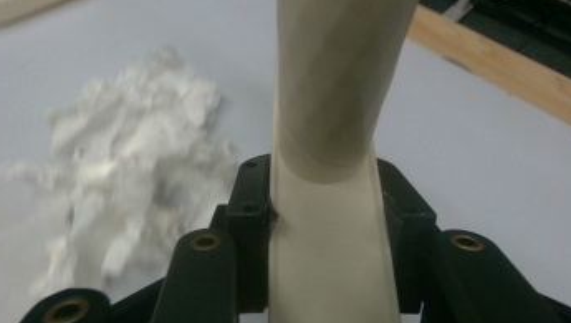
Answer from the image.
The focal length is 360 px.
What's the camera depth reading for the matte cream shaft? Report lengths in cm. Number only. Answer: 7.6
Hey, which is nearer the camera, pixel (x=138, y=154) or pixel (x=91, y=212)? Answer: pixel (x=91, y=212)
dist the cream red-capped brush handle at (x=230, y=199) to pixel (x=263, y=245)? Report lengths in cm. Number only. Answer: no cream red-capped brush handle in this image
